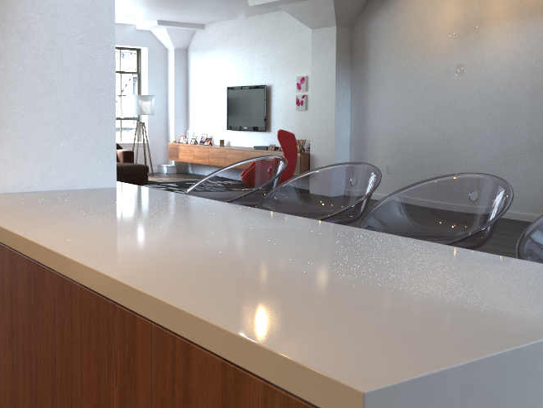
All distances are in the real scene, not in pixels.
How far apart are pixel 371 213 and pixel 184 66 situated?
13.1m

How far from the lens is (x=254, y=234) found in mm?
2152

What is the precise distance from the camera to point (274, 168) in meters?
3.52

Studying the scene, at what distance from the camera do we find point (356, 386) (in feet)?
3.12

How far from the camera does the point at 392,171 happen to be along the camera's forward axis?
1037 centimetres

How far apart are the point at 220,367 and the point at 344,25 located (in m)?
10.0

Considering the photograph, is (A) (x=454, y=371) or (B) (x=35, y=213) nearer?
(A) (x=454, y=371)

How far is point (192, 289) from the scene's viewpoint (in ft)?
4.86

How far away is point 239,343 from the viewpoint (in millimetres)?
1174

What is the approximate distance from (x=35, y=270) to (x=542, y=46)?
748 centimetres

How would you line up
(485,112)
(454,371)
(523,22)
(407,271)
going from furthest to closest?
(485,112)
(523,22)
(407,271)
(454,371)

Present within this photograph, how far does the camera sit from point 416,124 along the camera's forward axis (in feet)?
32.5

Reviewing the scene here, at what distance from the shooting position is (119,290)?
1560 millimetres

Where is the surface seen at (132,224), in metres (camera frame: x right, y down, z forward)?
(-0.43, 0.06, 2.34)

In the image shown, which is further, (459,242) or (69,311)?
(459,242)

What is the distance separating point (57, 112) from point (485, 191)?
1929 millimetres

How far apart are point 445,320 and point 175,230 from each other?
1.14m

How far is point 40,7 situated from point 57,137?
1.87 ft

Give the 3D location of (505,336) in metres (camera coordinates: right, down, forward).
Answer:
(0.37, 0.21, 1.16)

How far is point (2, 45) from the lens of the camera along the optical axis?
3.16m

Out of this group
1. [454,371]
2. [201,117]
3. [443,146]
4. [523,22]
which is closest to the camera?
[454,371]

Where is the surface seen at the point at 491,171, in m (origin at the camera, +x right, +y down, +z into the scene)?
(2.72, -0.40, 8.92)

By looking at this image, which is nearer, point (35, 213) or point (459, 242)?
point (459, 242)
